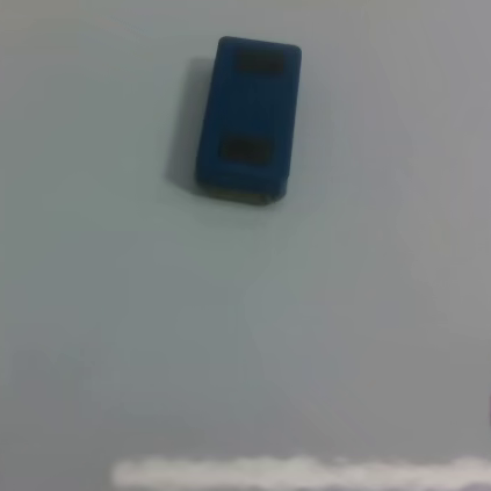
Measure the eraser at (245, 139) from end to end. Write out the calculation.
Physical size: about 10.7 cm
Edge pixels: (237, 201), (259, 40)
Size in pixels = sqrt((259 - 237)^2 + (201 - 40)^2) = 162 px
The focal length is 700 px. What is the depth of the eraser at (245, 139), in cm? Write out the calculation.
Depth = focal length * physical size / size in pixels = 700 * 10.7 / 162 = 46.2 cm
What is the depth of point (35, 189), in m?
0.44
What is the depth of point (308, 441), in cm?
37.0
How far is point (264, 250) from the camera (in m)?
0.42
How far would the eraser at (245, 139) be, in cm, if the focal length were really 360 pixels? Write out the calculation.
Depth = focal length * physical size / size in pixels = 360 * 10.7 / 162 = 23.8 cm
